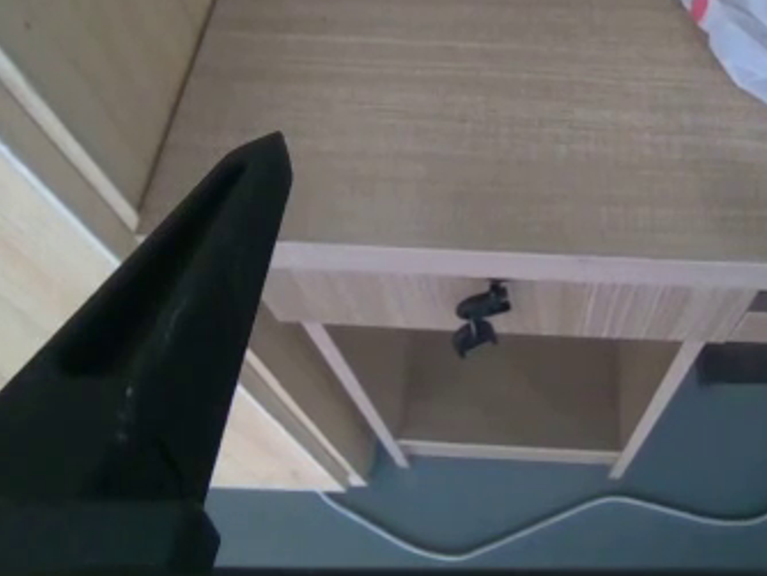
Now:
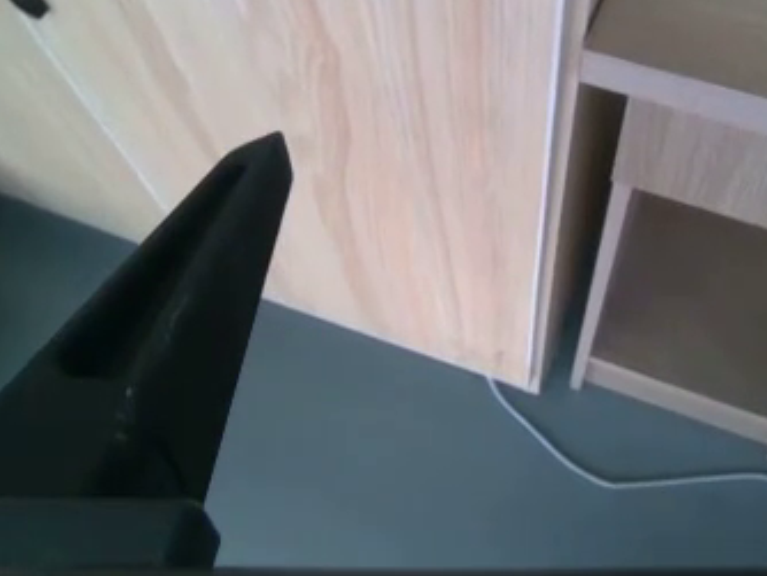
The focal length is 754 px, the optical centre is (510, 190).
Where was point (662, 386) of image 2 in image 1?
[481, 447]
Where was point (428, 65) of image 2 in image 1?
out of view
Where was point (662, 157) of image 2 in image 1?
[307, 298]
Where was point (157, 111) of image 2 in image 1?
out of view
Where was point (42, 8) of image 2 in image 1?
out of view
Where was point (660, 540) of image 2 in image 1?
out of view
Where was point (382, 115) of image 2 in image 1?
out of view
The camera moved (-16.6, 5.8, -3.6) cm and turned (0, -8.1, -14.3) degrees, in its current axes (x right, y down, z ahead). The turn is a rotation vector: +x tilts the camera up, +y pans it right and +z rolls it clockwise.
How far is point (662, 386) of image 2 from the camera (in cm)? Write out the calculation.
Match in image 1: (481, 447)
Lens distortion: small
With the camera's turn undone = (481, 447) rotated by (0, 8.1, 14.3) degrees = (524, 445)
Shift in x = 524 - 662 = -138 px
Pixels from centre = 524 - 510 = 14 px
Depth = (focal length * move right - pixels from centre * move ahead) / shift = (754 * (-16.6) - 14 * (-3.6)) / (-138) = (-12516.4 - (-50.4)) / (-138) = -12466 / (-138) = 90.3 cm
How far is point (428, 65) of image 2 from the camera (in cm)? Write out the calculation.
Match in image 1: out of view, so can't triangulate
Depth by eye: about 44.8 cm
